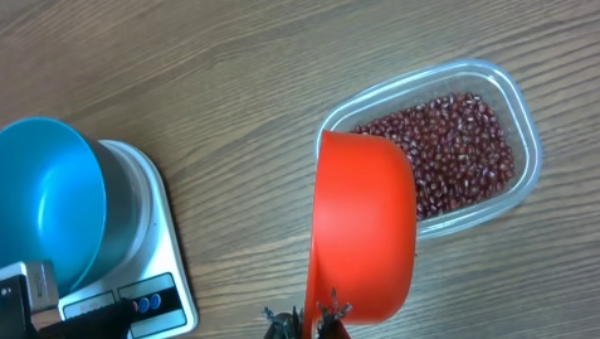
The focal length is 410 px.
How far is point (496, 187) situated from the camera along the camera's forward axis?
1.002 feet

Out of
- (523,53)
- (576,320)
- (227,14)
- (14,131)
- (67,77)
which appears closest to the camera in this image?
(576,320)

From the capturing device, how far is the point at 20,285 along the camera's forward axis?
1.011 ft

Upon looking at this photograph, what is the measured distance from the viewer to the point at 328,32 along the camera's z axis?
0.411 m

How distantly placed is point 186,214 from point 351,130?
201mm

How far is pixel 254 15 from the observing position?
17.31 inches

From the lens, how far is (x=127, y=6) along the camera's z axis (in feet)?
1.618

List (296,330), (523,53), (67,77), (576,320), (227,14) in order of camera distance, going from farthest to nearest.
(67,77) > (227,14) > (523,53) > (576,320) > (296,330)

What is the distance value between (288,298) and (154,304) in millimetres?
138

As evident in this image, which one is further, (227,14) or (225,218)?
(227,14)

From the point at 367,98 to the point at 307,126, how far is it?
102 millimetres

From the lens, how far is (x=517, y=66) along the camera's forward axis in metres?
0.352

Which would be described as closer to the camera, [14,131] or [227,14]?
[14,131]

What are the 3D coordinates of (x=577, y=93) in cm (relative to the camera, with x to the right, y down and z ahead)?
(23.4, -6.4, 33.4)

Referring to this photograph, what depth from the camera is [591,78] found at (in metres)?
0.333

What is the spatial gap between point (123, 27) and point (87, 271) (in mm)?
295

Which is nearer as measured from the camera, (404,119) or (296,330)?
(296,330)

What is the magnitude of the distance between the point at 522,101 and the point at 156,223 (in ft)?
1.130

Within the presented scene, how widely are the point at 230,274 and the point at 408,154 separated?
0.692 ft

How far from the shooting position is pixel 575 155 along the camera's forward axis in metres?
0.329

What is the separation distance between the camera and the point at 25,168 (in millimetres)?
418

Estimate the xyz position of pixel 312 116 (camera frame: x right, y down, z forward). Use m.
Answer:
(0.013, -0.052, 0.405)

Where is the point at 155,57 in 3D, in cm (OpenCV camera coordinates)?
(-16.2, -12.6, 47.2)
